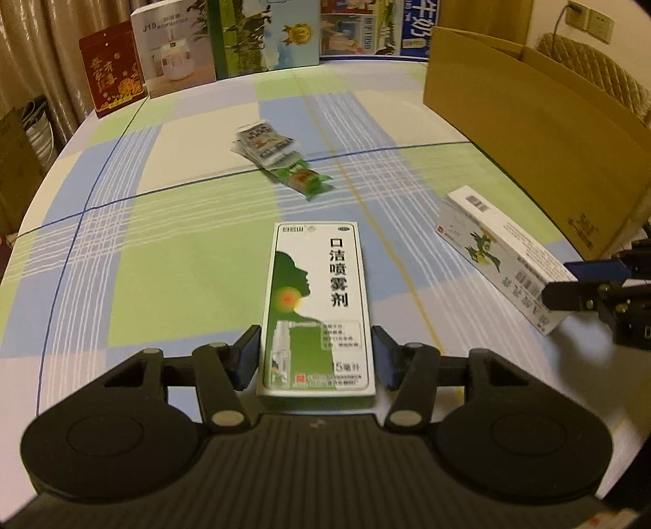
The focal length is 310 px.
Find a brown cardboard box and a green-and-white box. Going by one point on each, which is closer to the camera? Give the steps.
Brown cardboard box: pixel (489, 79), depth ≈ 26.0 cm
Green-and-white box: pixel (315, 349), depth ≈ 13.3 cm
Compare the depths: 13.3 < 26.0
Closer: green-and-white box
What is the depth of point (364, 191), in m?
0.271
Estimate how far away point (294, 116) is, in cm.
36.8
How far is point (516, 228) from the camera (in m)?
0.186
